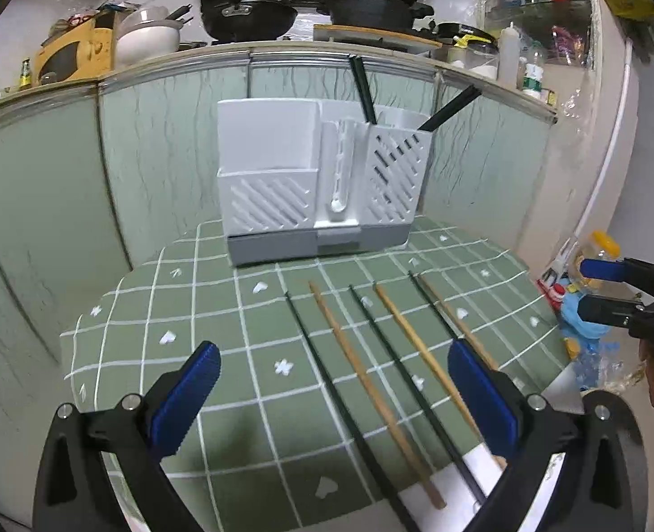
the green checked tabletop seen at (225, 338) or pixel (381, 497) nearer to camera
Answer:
Pixel (381, 497)
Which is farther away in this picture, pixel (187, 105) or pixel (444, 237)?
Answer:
Pixel (187, 105)
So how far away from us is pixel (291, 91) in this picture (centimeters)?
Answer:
53.7 centimetres
